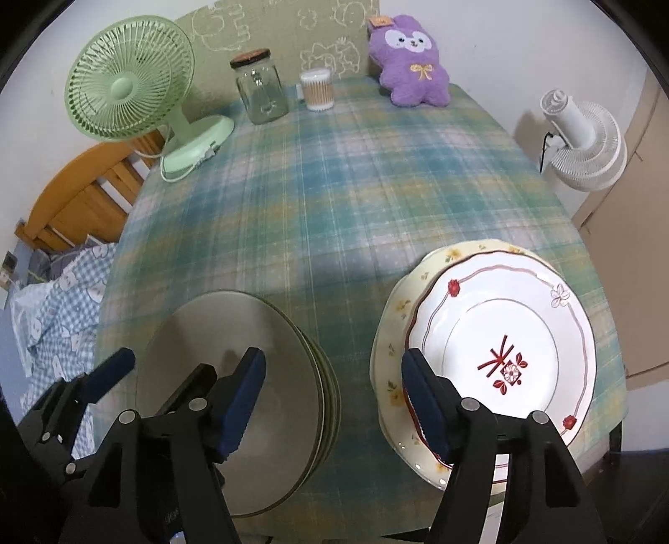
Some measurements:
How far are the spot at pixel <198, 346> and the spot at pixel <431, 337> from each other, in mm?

~151 millimeters

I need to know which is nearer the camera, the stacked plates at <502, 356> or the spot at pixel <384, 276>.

The stacked plates at <502, 356>

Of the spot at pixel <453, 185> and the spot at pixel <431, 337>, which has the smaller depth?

The spot at pixel <431, 337>

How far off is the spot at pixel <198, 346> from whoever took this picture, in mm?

~136 millimeters

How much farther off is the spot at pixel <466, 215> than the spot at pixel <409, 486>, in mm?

~99 millimeters

